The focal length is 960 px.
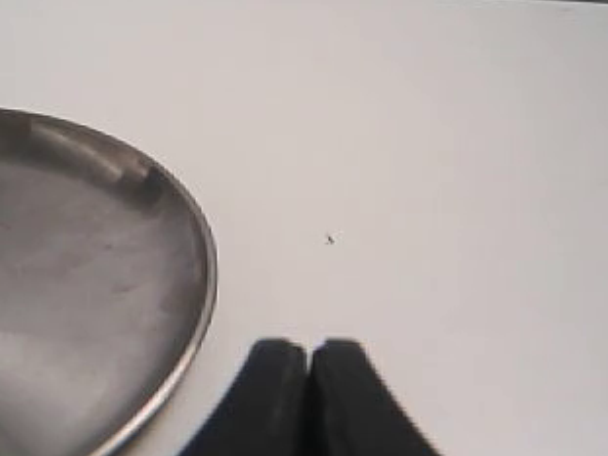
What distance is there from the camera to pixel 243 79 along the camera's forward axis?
0.537 metres

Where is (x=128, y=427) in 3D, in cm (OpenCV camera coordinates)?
(-5.5, 6.3, 30.6)

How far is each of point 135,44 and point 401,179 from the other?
7.46 inches

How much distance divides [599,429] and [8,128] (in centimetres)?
28.3

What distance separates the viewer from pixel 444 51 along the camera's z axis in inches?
22.97

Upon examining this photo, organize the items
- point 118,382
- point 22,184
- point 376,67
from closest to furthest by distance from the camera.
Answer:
point 118,382, point 22,184, point 376,67

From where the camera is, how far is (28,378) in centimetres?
33.8

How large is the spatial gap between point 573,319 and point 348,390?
0.312 metres

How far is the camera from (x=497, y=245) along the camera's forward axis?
1.412ft

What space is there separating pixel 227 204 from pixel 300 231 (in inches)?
1.46

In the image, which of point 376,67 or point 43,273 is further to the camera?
point 376,67

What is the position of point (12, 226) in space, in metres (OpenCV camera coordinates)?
(-0.122, -0.001, 0.405)

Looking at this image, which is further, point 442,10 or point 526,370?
point 442,10

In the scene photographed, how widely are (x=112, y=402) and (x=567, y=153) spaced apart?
281mm

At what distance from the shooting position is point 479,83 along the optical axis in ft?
1.818

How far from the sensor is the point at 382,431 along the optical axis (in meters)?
0.096

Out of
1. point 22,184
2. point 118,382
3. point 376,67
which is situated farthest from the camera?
point 376,67

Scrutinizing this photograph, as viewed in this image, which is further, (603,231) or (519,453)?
(603,231)

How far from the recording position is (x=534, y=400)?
1.171 ft

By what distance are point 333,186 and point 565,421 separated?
0.161m

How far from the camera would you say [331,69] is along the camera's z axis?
1.816ft

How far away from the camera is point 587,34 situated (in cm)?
61.8

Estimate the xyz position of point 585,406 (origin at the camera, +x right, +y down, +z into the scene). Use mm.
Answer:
(103, 65, 357)
